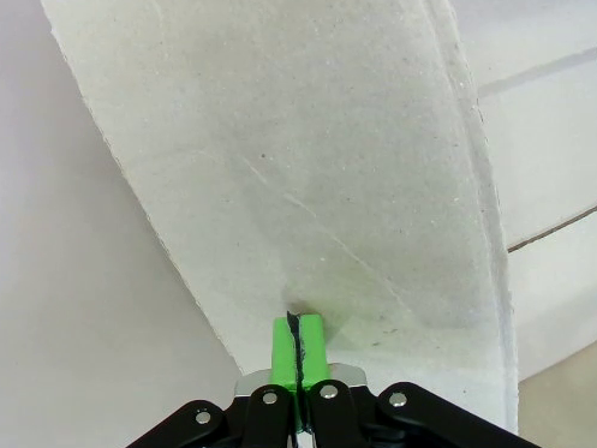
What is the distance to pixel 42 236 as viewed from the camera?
20.3 cm

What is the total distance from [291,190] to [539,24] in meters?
0.157

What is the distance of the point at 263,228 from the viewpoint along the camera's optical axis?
13.3 cm

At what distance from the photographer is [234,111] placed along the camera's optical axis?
0.115m

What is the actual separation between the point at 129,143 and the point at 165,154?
0.014 metres

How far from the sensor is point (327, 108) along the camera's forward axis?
0.349 feet

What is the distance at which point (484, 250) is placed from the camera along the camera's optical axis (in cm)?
11.3

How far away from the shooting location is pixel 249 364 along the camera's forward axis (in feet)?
0.561

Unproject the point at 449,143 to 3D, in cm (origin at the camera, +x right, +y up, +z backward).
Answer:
(3.7, 2.0, -10.2)

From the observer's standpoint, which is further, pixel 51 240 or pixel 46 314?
pixel 46 314

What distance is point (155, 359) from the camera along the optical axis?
0.800ft

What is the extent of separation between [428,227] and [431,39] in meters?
0.049

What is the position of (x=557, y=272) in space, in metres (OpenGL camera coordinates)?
(0.162, -0.030, -0.237)

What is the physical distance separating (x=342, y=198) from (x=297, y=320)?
48mm

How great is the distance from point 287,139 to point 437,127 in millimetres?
39

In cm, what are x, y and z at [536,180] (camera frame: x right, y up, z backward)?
(12.8, 2.3, -20.9)

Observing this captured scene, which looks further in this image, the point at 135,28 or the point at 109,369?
the point at 109,369

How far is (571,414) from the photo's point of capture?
0.238 metres

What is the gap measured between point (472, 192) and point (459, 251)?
0.057 feet

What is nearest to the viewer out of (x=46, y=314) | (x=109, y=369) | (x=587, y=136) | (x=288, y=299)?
(x=288, y=299)

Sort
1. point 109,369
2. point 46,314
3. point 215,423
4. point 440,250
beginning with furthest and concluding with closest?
point 109,369, point 46,314, point 440,250, point 215,423

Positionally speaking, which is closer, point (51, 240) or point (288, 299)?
point (288, 299)

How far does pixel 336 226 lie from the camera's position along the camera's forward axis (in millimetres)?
124
